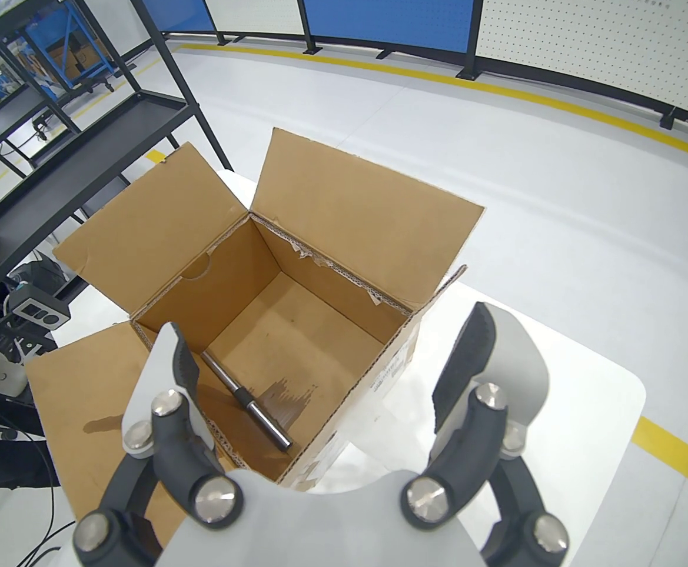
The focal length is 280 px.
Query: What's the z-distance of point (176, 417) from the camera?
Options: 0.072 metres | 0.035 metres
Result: 0.072 metres
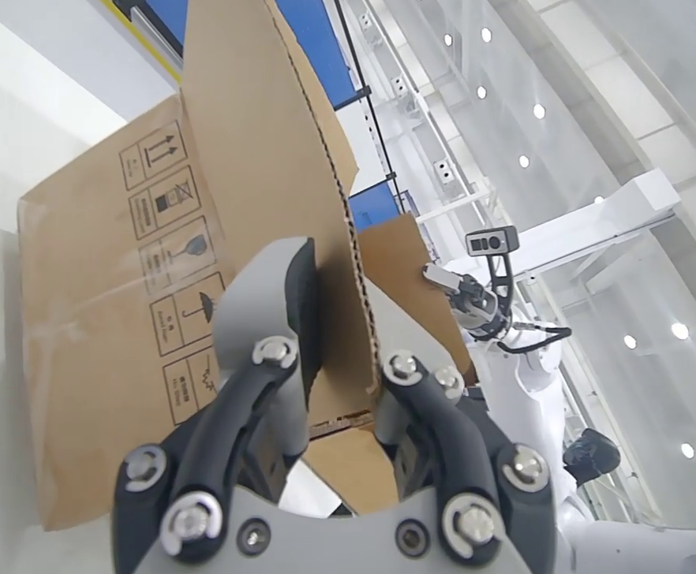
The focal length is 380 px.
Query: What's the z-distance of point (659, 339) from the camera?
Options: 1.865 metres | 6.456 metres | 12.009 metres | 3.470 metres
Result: 6.456 metres
